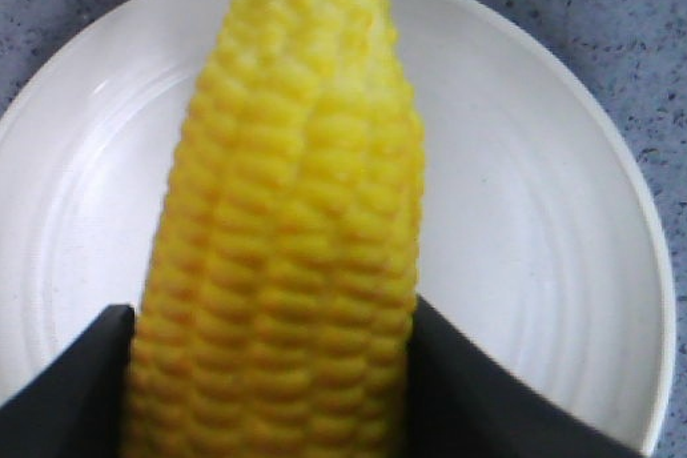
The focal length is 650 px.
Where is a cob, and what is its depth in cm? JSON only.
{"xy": [262, 418], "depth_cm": 8.8}
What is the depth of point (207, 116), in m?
0.093
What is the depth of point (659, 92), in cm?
18.7
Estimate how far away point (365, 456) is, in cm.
9.2
